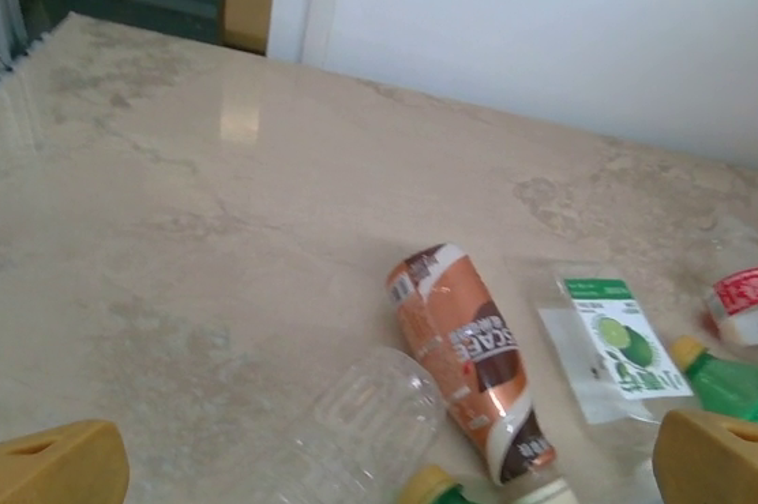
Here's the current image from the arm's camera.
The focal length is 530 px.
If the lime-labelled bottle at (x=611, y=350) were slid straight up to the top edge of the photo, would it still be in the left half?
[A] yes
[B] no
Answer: B
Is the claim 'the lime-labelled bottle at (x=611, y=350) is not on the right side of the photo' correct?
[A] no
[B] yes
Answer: A
